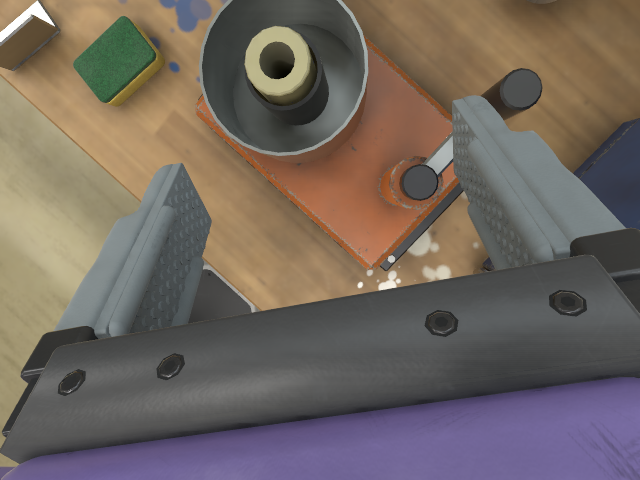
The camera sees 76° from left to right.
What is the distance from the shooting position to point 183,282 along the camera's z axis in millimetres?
132

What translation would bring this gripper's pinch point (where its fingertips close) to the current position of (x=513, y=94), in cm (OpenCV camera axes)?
(11.2, -5.7, 8.8)

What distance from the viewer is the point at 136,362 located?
69 millimetres

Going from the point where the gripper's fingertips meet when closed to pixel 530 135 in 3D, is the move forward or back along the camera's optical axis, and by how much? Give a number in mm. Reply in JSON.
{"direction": "back", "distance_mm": 42}

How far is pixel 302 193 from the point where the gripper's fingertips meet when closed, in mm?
347

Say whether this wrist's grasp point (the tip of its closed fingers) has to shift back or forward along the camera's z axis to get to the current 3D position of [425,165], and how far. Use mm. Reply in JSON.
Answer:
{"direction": "forward", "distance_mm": 162}

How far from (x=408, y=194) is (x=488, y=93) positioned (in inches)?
3.48

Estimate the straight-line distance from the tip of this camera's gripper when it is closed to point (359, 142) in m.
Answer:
0.346

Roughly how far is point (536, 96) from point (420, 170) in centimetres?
9.4

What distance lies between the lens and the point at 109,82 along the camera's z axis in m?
0.521

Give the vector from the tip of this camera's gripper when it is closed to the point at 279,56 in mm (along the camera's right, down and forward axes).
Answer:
(-39, -149, 244)

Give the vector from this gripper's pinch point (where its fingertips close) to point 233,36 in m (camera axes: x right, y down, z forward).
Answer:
(-0.091, -0.186, 0.281)

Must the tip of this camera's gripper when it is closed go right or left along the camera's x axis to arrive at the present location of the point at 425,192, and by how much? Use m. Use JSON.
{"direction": "right", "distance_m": 0.080}

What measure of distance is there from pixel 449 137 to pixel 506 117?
0.176 feet

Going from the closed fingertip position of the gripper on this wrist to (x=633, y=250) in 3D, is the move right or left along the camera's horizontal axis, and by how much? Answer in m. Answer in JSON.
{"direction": "right", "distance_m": 0.055}

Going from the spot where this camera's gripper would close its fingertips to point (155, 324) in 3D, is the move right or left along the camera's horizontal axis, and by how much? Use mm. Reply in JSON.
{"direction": "left", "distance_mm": 45}

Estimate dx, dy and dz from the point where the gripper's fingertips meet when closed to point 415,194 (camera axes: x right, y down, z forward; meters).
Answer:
(0.073, -0.008, 0.164)

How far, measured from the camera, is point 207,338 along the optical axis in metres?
0.069

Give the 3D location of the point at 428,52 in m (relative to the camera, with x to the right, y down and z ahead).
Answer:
(0.134, -0.232, 0.511)

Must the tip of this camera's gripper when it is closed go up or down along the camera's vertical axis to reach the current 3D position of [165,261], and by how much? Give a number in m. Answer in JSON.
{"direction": "down", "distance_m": 0.033}
